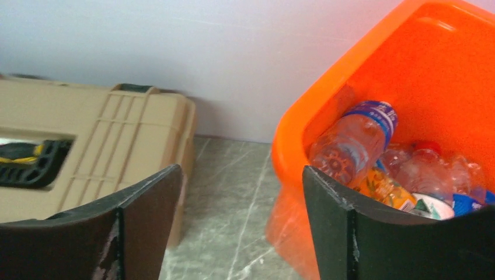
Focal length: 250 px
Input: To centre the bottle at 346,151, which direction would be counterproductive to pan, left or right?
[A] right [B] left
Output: [B]
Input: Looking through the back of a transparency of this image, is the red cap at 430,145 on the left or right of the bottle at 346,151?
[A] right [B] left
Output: [B]
